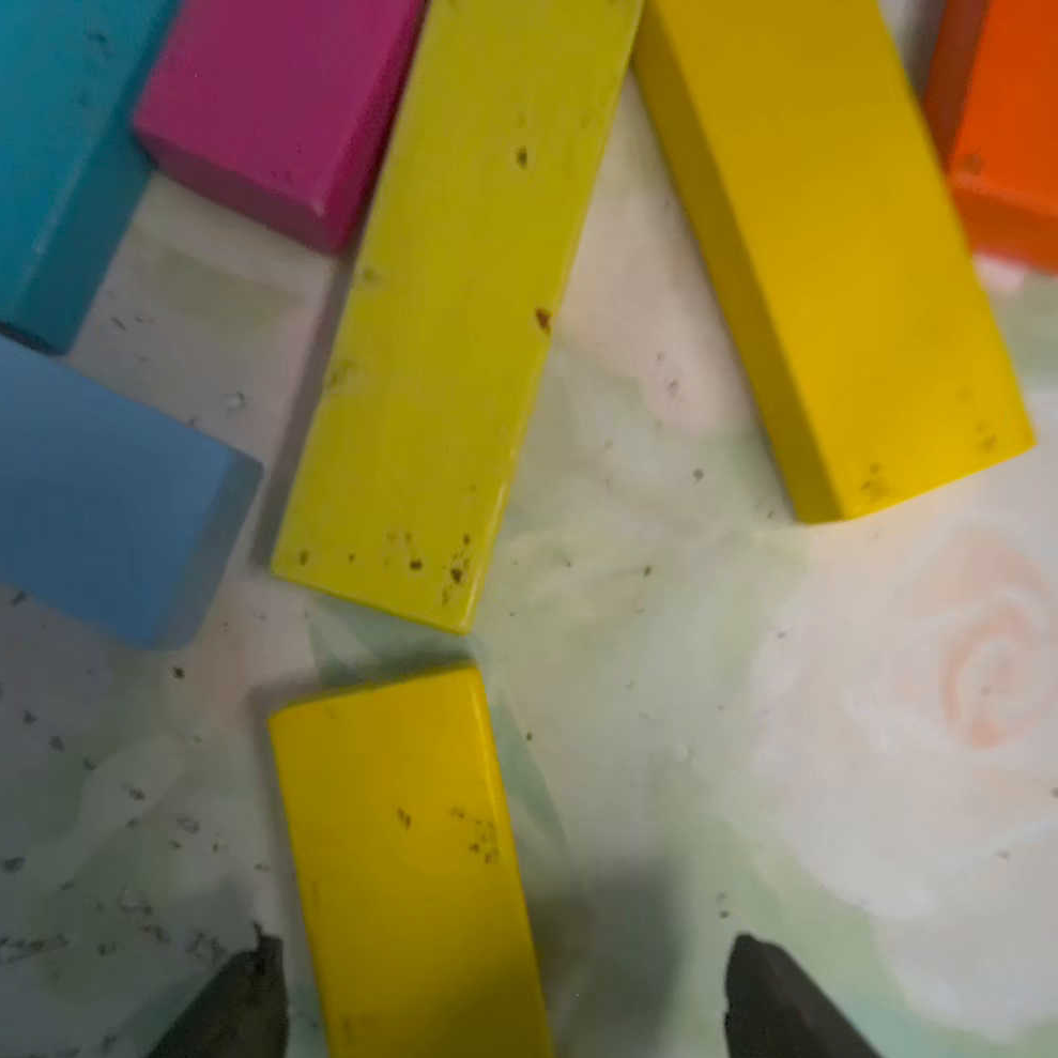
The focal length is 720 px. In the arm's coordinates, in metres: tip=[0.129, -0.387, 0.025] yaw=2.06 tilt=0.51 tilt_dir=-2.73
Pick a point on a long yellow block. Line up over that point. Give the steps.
Long yellow block: at (388, 765)
Spot straight below the gripper: (510, 936)
Offset right in the picture ~ -0.016 m
Offset up in the picture ~ 0.022 m
Picture right, in the arm's axes = (cos(yaw), sin(yaw)) = (cos(2.06), sin(2.06)) = (-0.470, 0.883)
Picture up, in the arm's axes = (-sin(yaw), cos(yaw)) = (-0.883, -0.470)
Move = offset right * picture right + offset up * picture up = -0.016 * (-0.470, 0.883) + 0.022 * (-0.883, -0.470) = (-0.012, -0.024) m
Goal = tip + move = (0.129, -0.387) + (-0.012, -0.024) = (0.117, -0.411) m
Distance to move = sqrt((-0.012)**2 + (-0.024)**2) = 0.027 m
Lined up before the move (within 0.02 m)? 0.027 >= 0.02, so no
